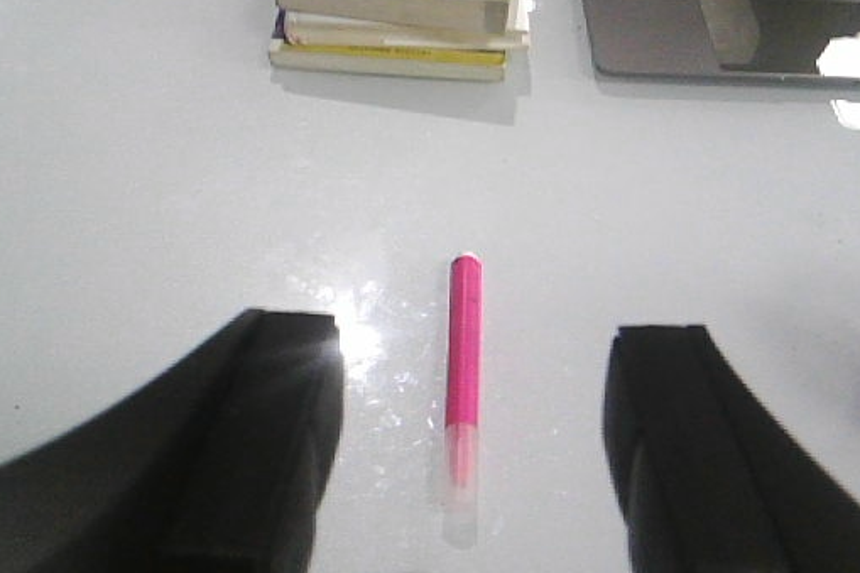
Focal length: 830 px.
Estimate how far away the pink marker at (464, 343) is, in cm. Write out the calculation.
True size: about 12.5 cm
Edges: (459, 509), (467, 254)
Size in pixels = sqrt((467 - 459)^2 + (509 - 254)^2) = 255 px
Distance from the camera = focal length * true size / size in pixels = 830 * 12.5 / 255 = 40.7 cm
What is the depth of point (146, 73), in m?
0.528
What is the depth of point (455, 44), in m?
0.536
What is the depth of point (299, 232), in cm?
45.8
